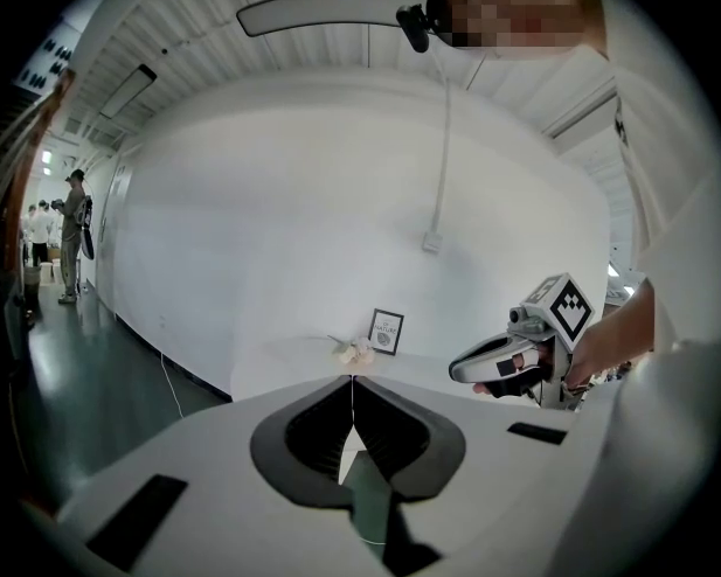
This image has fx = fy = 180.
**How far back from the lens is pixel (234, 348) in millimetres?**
around 922 millimetres

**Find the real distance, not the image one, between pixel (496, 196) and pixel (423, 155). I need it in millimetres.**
around 480 millimetres

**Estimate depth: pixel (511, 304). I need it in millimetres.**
around 849 millimetres

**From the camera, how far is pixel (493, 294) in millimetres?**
around 849 millimetres

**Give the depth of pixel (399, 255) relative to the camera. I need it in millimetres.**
around 852 millimetres

